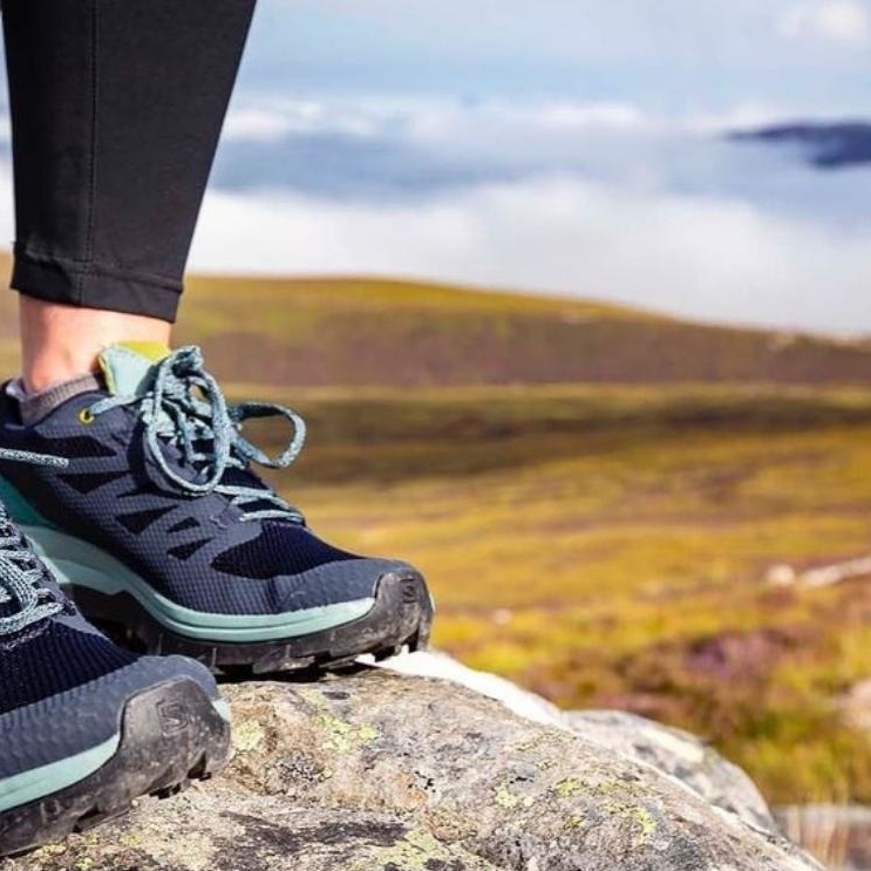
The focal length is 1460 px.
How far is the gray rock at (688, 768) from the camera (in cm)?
248.2
